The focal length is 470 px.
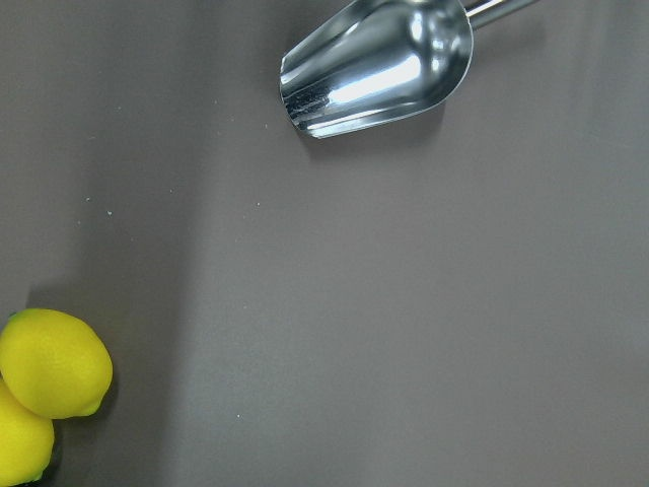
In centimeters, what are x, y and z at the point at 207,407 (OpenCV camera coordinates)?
(-10.0, 13.9, 39.6)

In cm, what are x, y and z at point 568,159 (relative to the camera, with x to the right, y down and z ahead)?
(20.9, -7.1, 40.3)

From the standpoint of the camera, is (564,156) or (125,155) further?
(564,156)

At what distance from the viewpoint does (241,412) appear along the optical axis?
0.40 m

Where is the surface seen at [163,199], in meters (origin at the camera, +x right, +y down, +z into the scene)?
(-0.130, -0.034, 0.377)

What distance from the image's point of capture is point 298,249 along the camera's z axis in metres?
0.39

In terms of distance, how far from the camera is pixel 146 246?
37.9 cm

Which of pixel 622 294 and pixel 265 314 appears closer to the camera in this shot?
pixel 265 314

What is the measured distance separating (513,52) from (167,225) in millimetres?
319

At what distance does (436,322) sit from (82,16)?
376 millimetres

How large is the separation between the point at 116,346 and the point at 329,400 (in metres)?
0.18

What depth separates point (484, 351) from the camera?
1.355 ft

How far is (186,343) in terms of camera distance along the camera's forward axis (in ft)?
1.28

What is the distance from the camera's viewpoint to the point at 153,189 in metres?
0.38

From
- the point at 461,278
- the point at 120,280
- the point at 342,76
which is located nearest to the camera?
the point at 342,76

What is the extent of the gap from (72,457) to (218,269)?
0.653 feet

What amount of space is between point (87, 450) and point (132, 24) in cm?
34.7

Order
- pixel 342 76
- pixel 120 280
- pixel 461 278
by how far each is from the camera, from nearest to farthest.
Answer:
pixel 342 76 < pixel 120 280 < pixel 461 278

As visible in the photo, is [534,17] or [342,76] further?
[534,17]

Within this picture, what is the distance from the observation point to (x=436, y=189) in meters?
0.40

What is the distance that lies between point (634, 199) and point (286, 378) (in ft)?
1.12

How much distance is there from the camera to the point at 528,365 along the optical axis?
0.42m

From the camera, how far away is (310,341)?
1.307ft
